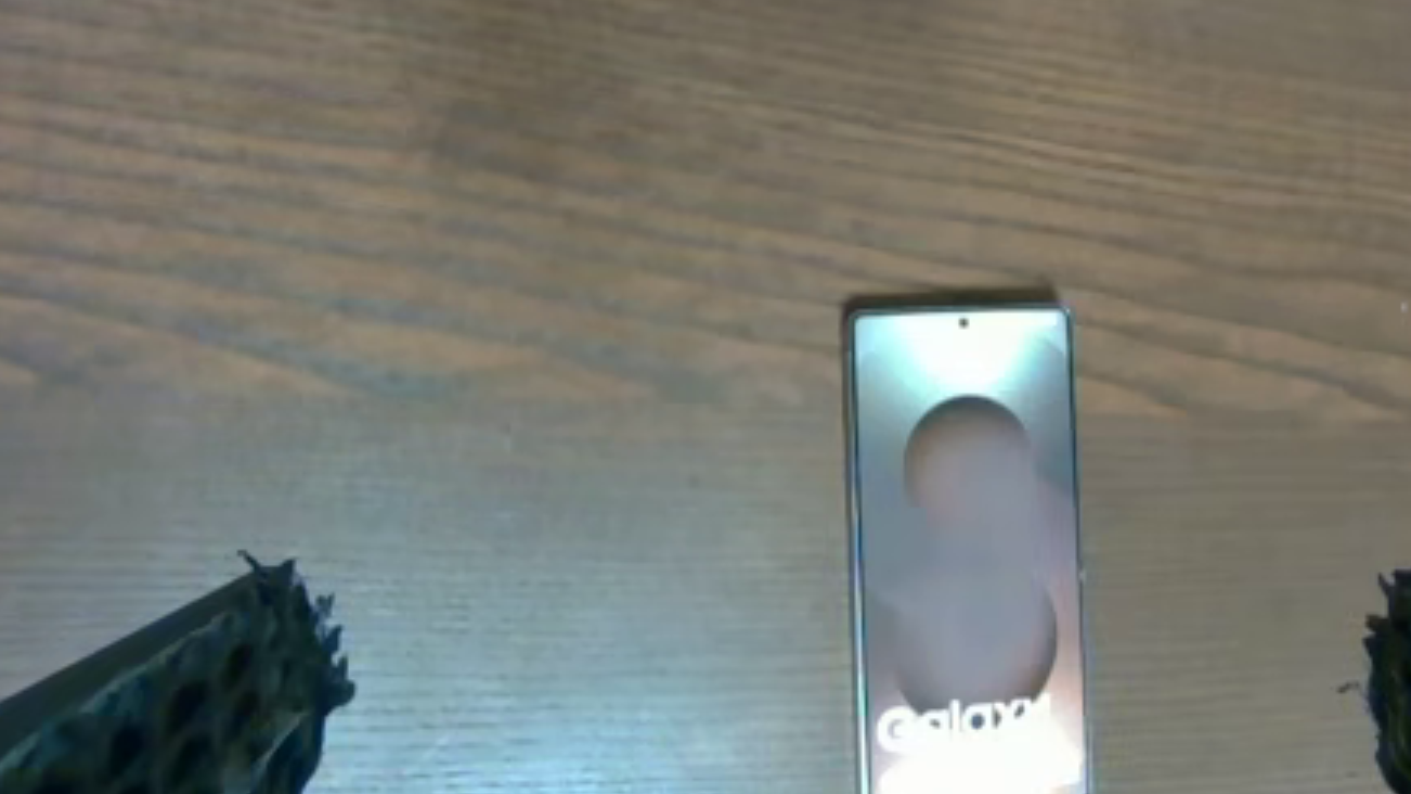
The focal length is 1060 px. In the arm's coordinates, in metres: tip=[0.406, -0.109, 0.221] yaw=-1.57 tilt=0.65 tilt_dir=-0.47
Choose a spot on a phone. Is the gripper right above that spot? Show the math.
Phone: pixel (970, 652)
Spot straight below the gripper: (573, 460)
Offset right in the image ≈ 0.122 m
Offset up in the image ≈ -0.060 m
Image right, in the arm's axes = (cos(yaw), sin(yaw)) = (cos(-1.57), sin(-1.57)) = (0.001, -1.000)
Image up, in the arm's axes = (-sin(yaw), cos(yaw)) = (1.000, 0.001)
Move = offset right * image right + offset up * image up = 0.122 * (0.001, -1.000) + (-0.060) * (1.000, 0.001) = (-0.060, -0.122) m
Target = tip + move = (0.406, -0.109) + (-0.060, -0.122) = (0.346, -0.231) m
Length of the move = sqrt((-0.060)^2 + (-0.122)^2) = 0.136 m
Lined up (within 0.02 m)? 0.136 >= 0.02, so no
